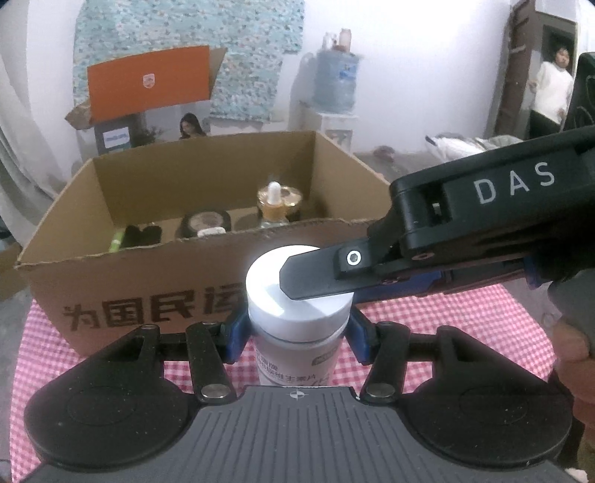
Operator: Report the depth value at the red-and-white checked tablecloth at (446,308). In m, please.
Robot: ~0.269 m
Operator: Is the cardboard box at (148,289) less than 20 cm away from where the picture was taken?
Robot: Yes
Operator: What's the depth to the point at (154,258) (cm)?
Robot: ~15.2 cm
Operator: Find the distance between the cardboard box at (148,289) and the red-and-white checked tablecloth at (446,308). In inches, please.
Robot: ~11.1 in
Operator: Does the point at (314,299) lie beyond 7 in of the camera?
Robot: No
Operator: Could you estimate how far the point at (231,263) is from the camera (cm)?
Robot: ~17.6 cm
